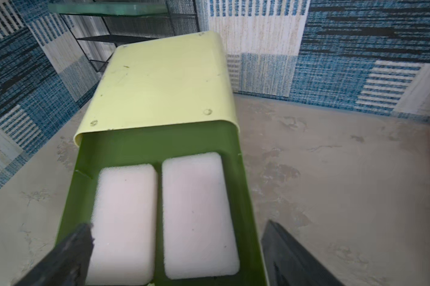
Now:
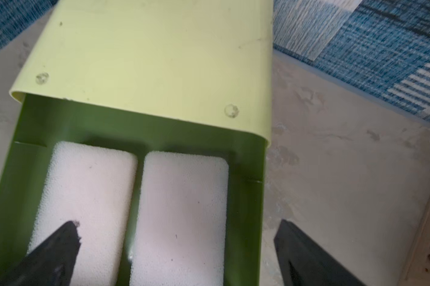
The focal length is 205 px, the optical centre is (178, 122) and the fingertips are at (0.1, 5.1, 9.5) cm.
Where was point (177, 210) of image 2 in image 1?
[190, 193]
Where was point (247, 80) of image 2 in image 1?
[214, 96]
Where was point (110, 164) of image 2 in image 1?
[139, 174]
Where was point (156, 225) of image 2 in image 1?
[177, 208]
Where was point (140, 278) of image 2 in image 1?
[171, 251]
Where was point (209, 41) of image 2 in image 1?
[188, 82]
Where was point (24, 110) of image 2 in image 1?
[80, 150]
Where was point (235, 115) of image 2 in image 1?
[210, 113]
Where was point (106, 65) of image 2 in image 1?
[130, 108]
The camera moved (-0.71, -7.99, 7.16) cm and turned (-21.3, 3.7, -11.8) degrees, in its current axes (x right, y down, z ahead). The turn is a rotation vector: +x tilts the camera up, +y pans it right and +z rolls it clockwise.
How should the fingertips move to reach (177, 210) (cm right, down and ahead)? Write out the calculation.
In image 1: (190, 193)
Lens distortion: small
Corrected for the turn = (190, 193) rotated by (21.3, -3.7, 11.8) degrees = (170, 114)
Parallax in y = 114 − 210 = -96 px
Pixels from centre = 114 − 122 = -8 px
Depth = (focal length × move down − pixels from centre × move ahead) ÷ parallax = (205 × (-7.99) − (-8) × 7.16) ÷ (-96) = (-1637.95 − (-57.28)) ÷ (-96) = -1580.67 ÷ (-96) = 16.5 cm
Right of the camera ≈ 0.0 cm
Down from the camera ≈ 6.6 cm
From the fingertips = (right, down, depth) − fingertips = (0.0, 6.6, 16.5) − (0.1, 5.1, 9.5) = (-0.1, 1.5, 7.0) cm
Would closing now pinch that exact spot? no
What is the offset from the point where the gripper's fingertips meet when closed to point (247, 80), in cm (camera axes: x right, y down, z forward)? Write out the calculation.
In image 1: (214, 96)
Lens distortion: small
Corrected for the turn = (214, 96) rotated by (21.3, -3.7, 11.8) degrees = (217, 20)
Parallax in y = 20 − 80 = -60 px
Pixels from centre = 20 − 122 = -102 px
Depth = (focal length × move down − pixels from centre × move ahead) ÷ parallax = (205 × (-7.99) − (-102) × 7.16) ÷ (-60) = (-1637.95 − (-730.32)) ÷ (-60) = -907.63 ÷ (-60) = 15.1 cm
Right of the camera ≈ 5.1 cm
Down from the camera ≈ -2.9 cm
From the fingertips = (right, down, depth) − fingertips = (5.1, -2.9, 15.1) − (0.1, 5.1, 9.5) = (5.0, -8.0, 5.6) cm
Would closing now pinch that exact spot? no
